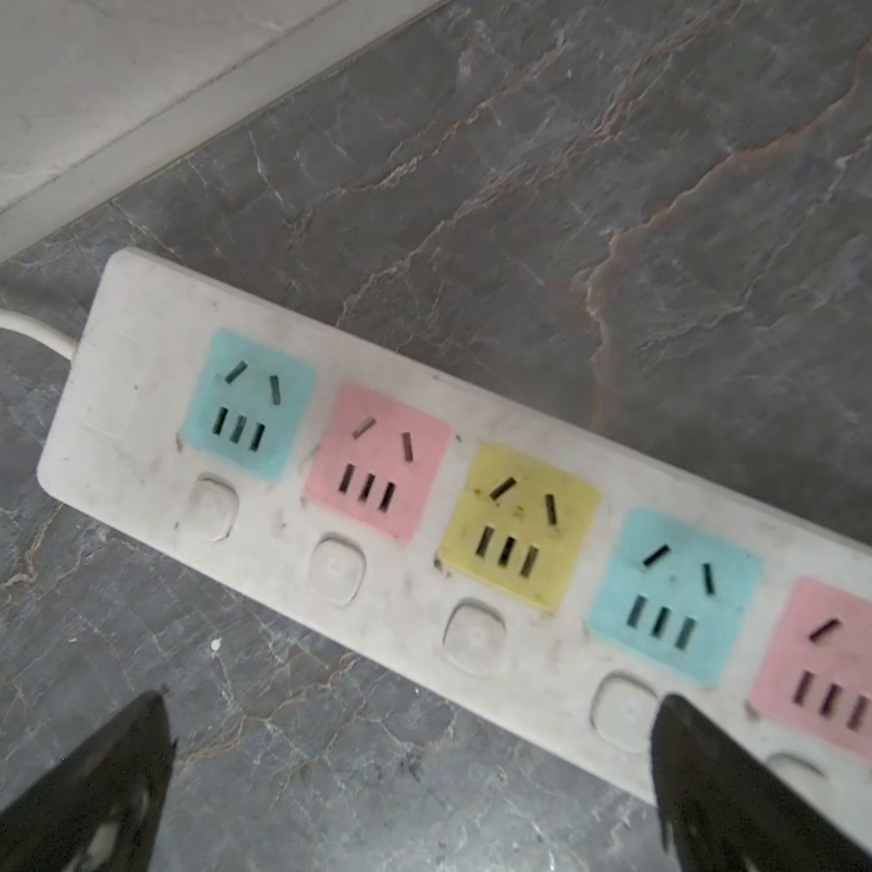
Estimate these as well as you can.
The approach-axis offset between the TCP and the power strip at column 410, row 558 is 4.8 cm.
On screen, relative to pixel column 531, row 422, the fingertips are lower.
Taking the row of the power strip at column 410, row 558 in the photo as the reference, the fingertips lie below it.
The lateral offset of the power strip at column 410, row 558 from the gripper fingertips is 0.3 cm to the left.
